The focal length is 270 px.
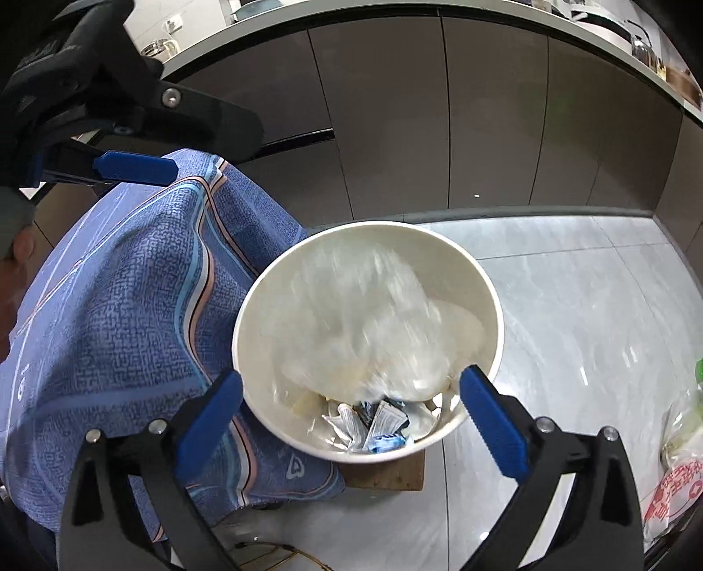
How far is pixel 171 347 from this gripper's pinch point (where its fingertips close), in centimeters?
10.9

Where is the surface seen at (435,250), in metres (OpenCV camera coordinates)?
(0.071, -0.036, 0.222)

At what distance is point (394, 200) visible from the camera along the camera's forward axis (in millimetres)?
858

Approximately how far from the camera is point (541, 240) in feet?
2.59

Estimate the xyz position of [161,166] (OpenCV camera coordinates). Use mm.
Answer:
(-121, -80, 126)

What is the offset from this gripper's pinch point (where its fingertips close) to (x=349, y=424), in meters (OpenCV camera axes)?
(-0.004, 0.116, 0.158)

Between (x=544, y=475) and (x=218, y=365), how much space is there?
0.20m

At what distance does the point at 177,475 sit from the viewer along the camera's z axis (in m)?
0.05

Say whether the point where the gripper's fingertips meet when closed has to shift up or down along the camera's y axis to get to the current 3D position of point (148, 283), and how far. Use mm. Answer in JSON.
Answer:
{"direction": "up", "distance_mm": 42}

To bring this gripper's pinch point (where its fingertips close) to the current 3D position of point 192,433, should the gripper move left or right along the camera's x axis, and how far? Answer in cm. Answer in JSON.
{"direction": "left", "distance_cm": 5.1}

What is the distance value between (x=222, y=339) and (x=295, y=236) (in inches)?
8.69

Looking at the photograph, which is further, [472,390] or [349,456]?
[349,456]

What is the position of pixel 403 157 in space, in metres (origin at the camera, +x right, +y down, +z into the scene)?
(0.154, -0.404, 0.732)

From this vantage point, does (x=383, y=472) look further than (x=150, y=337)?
Yes

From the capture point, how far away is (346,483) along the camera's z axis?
1.006 ft

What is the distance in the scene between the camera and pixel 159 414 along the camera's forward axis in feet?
0.36

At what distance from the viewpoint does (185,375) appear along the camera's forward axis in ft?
0.45

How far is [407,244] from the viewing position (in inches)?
9.38

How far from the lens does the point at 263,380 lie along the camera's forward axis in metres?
0.20

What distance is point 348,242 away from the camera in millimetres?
251

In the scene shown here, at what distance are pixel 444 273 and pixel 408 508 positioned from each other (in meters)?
0.52

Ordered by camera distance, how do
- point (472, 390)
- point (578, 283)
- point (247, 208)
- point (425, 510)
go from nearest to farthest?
point (472, 390), point (247, 208), point (425, 510), point (578, 283)

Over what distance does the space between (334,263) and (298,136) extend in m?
0.60

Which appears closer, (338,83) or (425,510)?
(425,510)

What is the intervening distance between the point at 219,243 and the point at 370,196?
27.65 inches

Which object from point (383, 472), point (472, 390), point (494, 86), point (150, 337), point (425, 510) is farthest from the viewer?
point (494, 86)

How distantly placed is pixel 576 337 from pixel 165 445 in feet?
2.81
